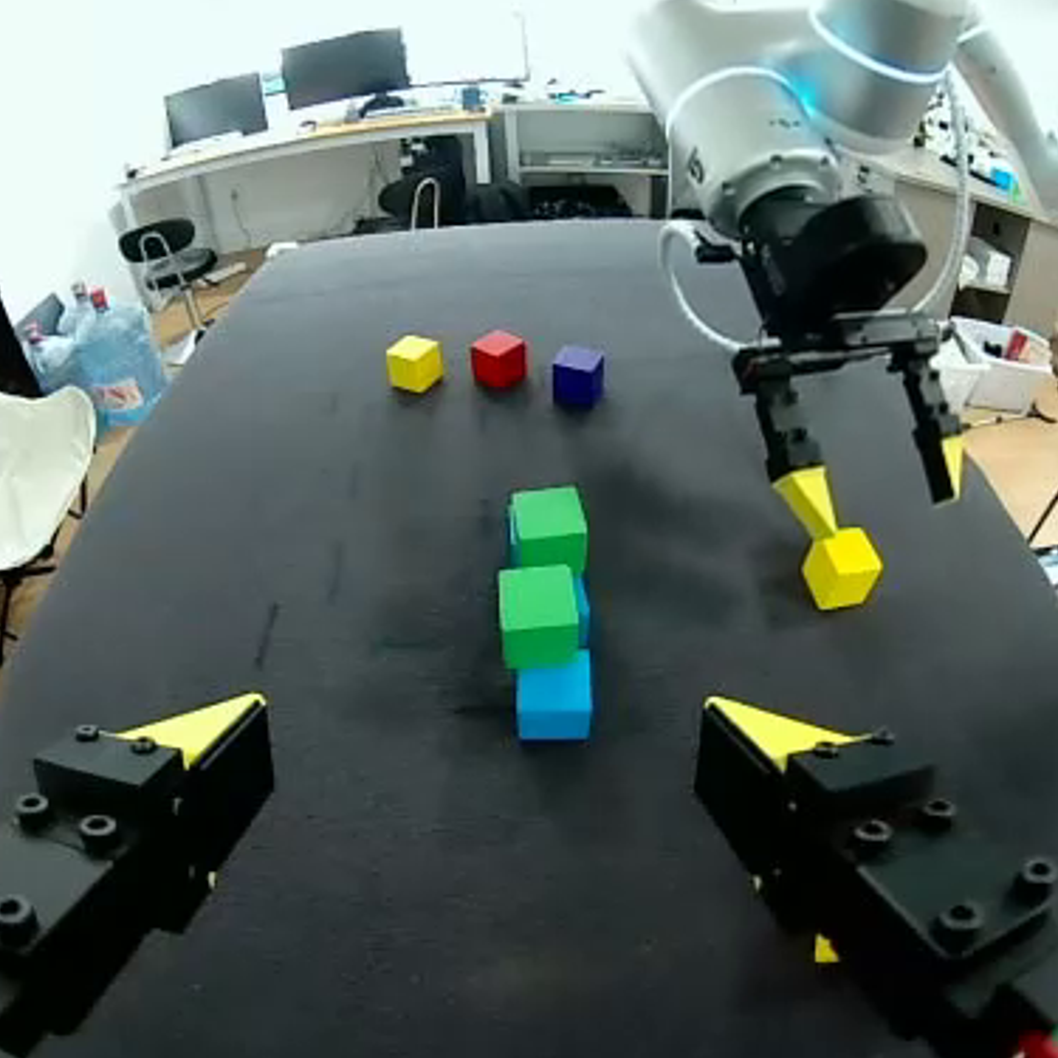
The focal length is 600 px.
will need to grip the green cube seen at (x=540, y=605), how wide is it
Maybe 3.1 centimetres.
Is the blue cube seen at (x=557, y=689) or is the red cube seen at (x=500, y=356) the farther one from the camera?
The red cube is deeper.
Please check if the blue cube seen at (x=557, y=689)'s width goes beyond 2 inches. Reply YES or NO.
NO.
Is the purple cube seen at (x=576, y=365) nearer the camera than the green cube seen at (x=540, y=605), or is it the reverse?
The green cube is nearer.
